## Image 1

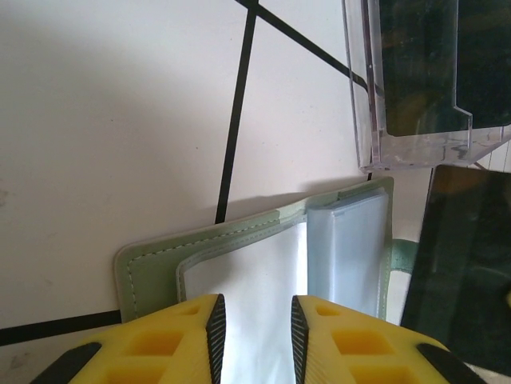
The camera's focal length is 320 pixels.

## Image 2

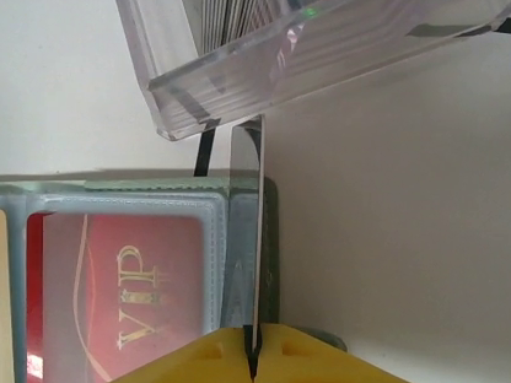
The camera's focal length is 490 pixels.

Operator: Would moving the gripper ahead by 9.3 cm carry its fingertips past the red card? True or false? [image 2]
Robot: true
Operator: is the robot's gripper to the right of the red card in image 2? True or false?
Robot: true
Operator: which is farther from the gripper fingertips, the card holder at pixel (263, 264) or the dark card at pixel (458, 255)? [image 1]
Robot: dark card
